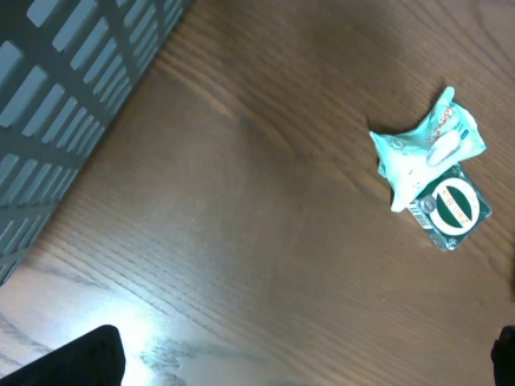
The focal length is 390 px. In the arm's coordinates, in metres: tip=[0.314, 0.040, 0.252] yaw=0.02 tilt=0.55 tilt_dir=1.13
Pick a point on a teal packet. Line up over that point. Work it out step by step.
Teal packet: pixel (418, 152)
Spot straight below the gripper: (227, 258)
Error right in the image ~ 0.167 m
Error up in the image ~ 0.099 m
Image right, in the arm's axes = (cos(yaw), sin(yaw)) = (cos(0.02), sin(0.02)) = (1.000, 0.020)
Image up, in the arm's axes = (-sin(yaw), cos(yaw)) = (-0.020, 1.000)
Move = error right * image right + error up * image up = 0.167 * (1.000, 0.020) + 0.099 * (-0.020, 1.000) = (0.165, 0.102) m
Goal = tip + move = (0.314, 0.040) + (0.165, 0.102) = (0.479, 0.142) m
Distance to move = sqrt(0.165**2 + 0.102**2) = 0.194 m
Lined up before the move (within 0.02 m)? 0.194 >= 0.02, so no
